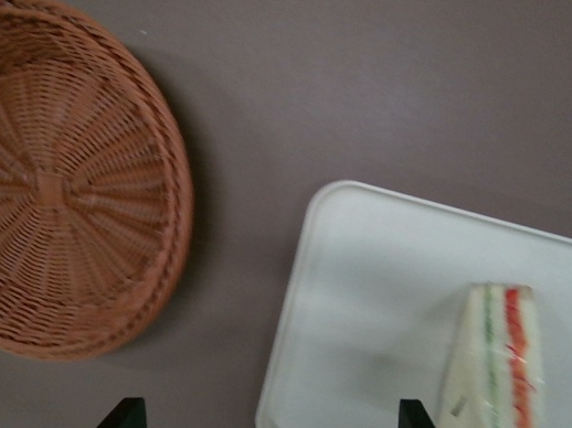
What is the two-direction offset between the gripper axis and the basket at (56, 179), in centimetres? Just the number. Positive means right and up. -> [-21.1, 9.3]
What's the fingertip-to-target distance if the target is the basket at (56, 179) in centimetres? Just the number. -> 33.0
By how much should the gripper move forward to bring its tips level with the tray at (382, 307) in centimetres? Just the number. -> 21.0
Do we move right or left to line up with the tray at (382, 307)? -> right
